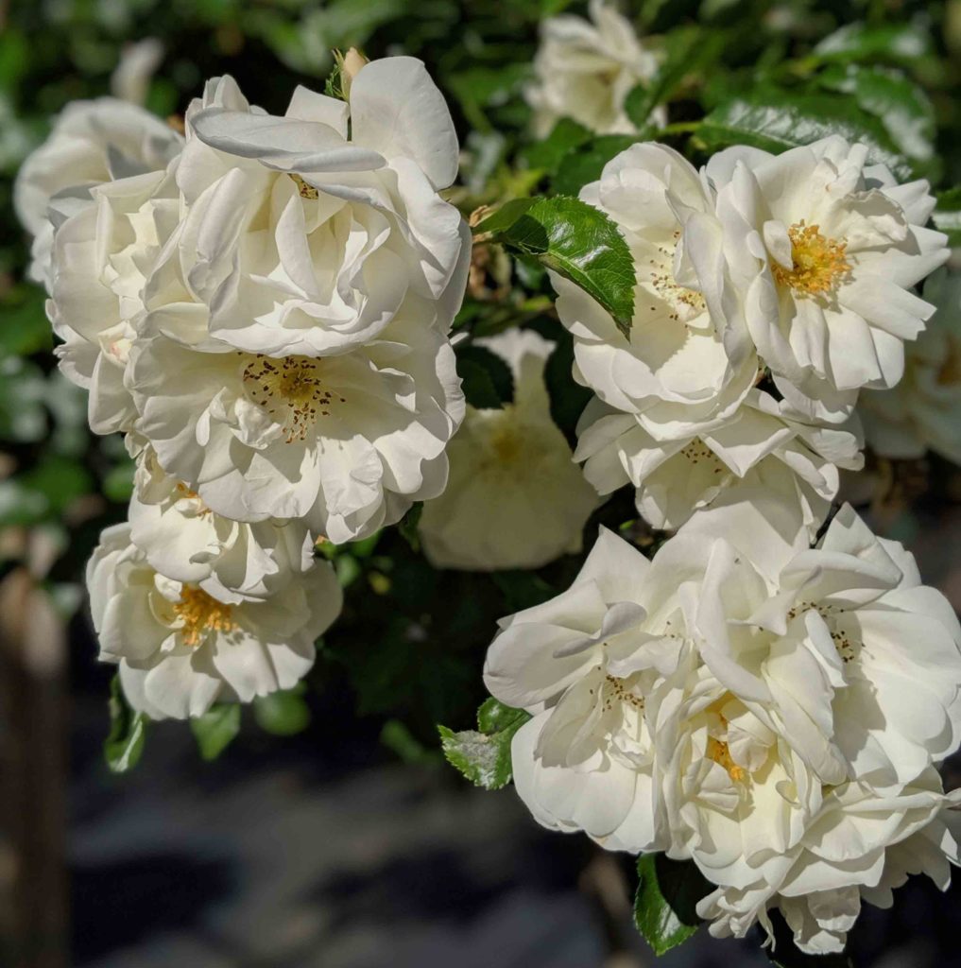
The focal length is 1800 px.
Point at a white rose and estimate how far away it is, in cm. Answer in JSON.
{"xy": [299, 423], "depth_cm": 38.0}
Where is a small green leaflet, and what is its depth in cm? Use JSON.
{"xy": [797, 125], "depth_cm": 46.6}
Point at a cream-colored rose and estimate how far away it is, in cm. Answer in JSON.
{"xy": [509, 477], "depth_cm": 50.9}
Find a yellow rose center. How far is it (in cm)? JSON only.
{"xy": [289, 391], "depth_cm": 38.1}
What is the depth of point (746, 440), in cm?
38.7
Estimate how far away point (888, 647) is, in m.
0.396
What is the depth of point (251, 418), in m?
0.374
